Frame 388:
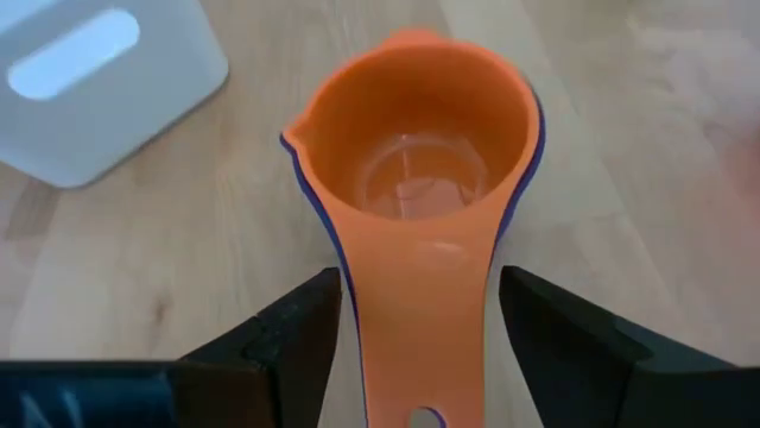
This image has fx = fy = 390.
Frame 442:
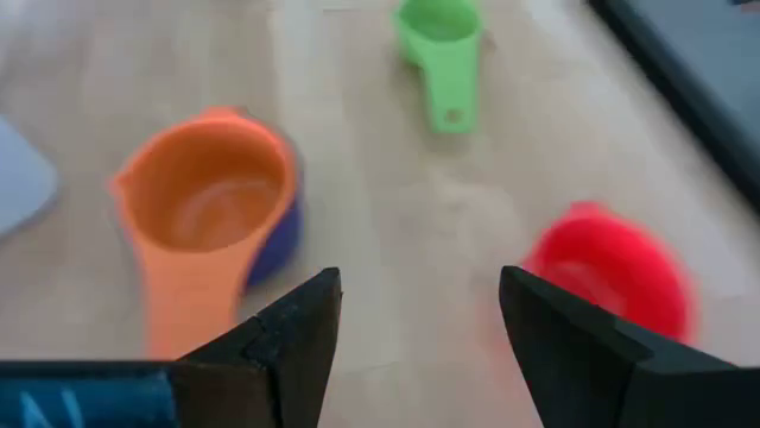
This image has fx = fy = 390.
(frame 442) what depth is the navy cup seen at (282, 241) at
about 7.8 inches
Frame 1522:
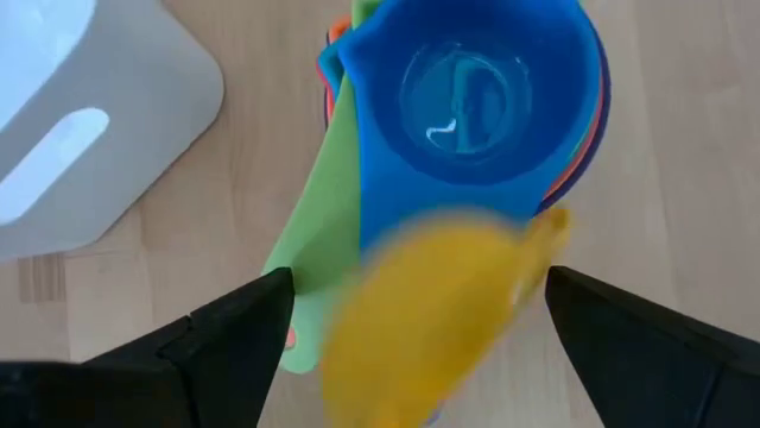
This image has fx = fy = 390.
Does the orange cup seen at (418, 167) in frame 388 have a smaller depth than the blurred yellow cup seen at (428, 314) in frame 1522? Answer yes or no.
no
